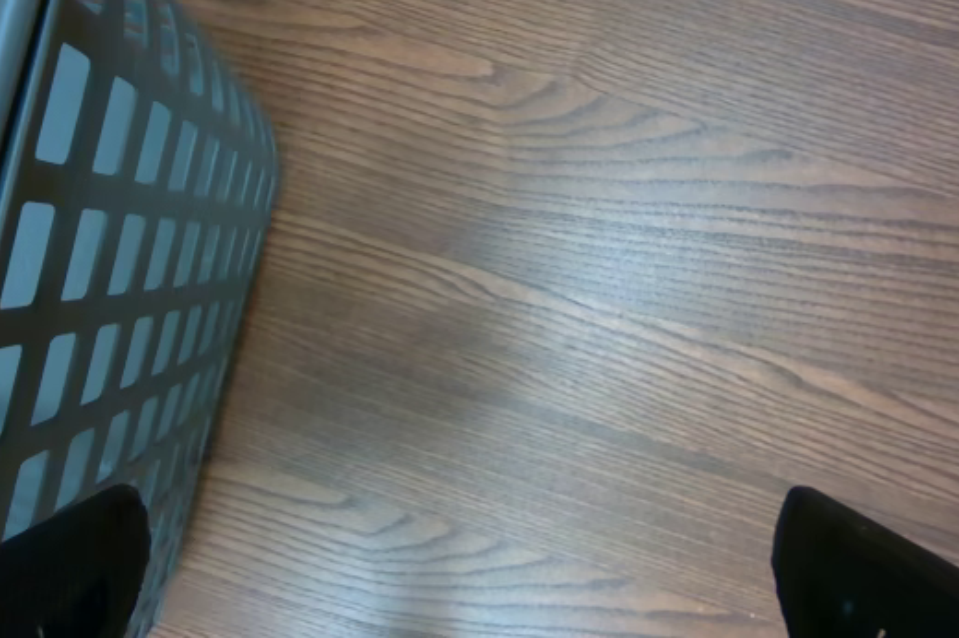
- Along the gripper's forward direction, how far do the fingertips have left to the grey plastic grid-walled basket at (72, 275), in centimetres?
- 7.9 cm
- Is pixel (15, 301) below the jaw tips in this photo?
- no
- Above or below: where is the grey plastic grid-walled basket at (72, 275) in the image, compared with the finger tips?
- above
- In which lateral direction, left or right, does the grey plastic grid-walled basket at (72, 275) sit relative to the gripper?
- left
